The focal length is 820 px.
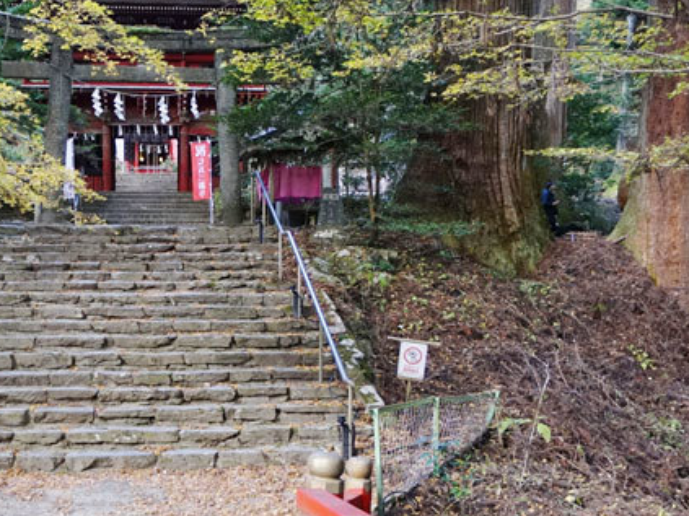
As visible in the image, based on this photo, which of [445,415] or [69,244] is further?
[69,244]

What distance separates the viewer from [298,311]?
30.7 feet

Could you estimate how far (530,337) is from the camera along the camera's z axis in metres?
9.95

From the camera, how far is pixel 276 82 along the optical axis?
12074 millimetres

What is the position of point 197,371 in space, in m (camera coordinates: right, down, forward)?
(-1.50, 1.16, 8.13)

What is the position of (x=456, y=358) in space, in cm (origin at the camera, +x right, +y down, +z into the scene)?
(115, 109, 920)

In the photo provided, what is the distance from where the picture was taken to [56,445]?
6878 millimetres

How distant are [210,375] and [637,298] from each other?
571 cm

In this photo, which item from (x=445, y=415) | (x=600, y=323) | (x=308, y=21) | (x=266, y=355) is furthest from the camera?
(x=600, y=323)

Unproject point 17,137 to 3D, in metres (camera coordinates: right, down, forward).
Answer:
(-3.52, -1.30, 8.31)

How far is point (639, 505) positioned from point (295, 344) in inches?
147

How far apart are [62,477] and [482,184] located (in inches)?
283

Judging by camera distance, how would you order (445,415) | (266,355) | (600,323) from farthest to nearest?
(600,323) → (266,355) → (445,415)

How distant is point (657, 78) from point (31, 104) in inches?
501

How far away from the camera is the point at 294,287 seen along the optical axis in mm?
9972

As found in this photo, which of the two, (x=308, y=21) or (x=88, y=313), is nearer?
(x=308, y=21)

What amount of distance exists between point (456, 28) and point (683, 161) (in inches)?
59.1

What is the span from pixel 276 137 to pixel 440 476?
7128mm

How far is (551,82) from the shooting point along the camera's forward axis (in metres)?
6.35

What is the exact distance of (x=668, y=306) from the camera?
11.0 metres

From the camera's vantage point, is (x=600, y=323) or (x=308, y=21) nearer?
(x=308, y=21)

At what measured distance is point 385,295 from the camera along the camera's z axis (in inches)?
408

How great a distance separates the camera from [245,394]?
26.0ft
